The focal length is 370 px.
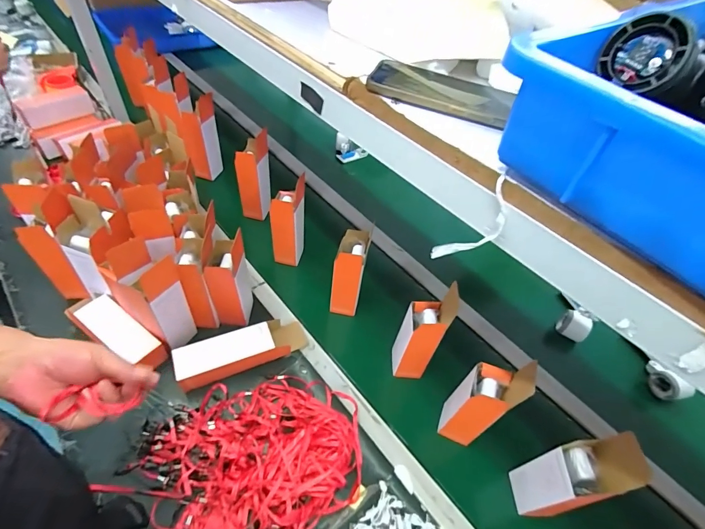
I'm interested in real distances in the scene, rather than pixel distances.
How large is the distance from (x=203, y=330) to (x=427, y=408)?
50.2cm

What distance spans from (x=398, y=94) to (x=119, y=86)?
1.174 m

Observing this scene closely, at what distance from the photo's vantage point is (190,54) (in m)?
1.671

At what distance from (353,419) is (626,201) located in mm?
573

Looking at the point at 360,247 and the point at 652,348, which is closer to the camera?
the point at 652,348

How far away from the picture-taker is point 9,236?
0.867m

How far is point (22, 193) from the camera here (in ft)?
2.138

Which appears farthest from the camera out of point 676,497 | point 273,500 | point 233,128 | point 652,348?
point 233,128

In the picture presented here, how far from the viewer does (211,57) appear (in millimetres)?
1611

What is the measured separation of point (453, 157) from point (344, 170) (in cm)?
95.2

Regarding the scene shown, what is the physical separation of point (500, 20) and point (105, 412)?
59.0cm

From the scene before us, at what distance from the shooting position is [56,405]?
37.0cm

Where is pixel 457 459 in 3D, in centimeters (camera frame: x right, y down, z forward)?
(20.7, 38.5, 73.3)

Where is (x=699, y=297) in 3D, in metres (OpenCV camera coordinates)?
(0.198, 0.019, 0.211)

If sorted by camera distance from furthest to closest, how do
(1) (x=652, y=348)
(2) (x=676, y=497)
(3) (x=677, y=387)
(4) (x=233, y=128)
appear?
(4) (x=233, y=128) > (3) (x=677, y=387) > (2) (x=676, y=497) > (1) (x=652, y=348)

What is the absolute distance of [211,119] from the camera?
1002 millimetres

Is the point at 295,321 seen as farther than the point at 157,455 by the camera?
Yes

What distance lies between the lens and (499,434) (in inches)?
27.78

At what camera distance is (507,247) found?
0.298 meters

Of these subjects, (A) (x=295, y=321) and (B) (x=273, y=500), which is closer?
(B) (x=273, y=500)

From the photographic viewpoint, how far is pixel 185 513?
0.552 metres

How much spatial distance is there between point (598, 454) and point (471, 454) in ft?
0.881

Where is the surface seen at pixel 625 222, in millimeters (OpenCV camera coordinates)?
(165, -26, 223)
